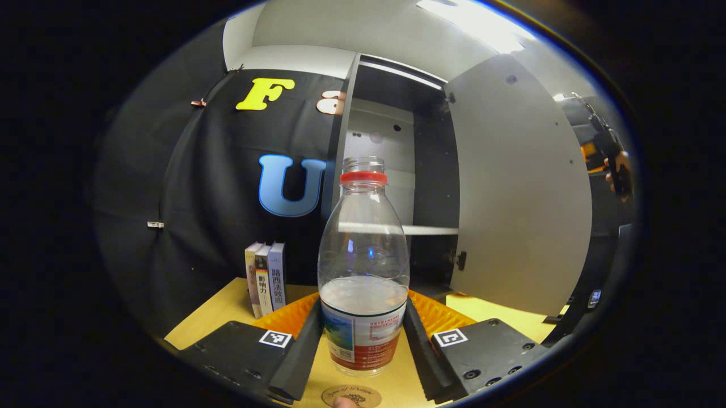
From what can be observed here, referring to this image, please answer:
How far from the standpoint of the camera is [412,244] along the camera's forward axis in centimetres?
68.5

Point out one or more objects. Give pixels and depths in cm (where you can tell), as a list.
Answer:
- round brown coaster (351, 395)
- grey cabinet (391, 148): 75.7 cm
- clear plastic bottle (363, 238)

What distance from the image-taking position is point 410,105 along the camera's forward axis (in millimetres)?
719

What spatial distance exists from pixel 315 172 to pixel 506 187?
756 millimetres

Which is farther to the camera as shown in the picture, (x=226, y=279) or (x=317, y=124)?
(x=317, y=124)

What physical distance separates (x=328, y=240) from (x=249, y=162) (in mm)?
838

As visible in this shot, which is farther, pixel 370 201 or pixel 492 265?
pixel 492 265

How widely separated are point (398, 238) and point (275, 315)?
0.327 ft

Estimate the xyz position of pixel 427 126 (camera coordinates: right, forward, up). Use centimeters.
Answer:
(29.0, 67.9, 39.6)

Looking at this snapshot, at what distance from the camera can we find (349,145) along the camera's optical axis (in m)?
0.689

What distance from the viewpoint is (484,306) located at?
48.9 cm

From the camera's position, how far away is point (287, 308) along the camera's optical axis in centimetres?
10.0

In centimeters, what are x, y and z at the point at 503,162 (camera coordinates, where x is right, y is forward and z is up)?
(35.4, 33.5, 12.4)

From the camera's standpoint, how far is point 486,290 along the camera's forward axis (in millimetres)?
329

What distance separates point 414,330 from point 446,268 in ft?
1.623

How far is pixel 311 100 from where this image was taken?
0.866 m

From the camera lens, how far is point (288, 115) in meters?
0.806

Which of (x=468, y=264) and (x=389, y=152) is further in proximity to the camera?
(x=389, y=152)
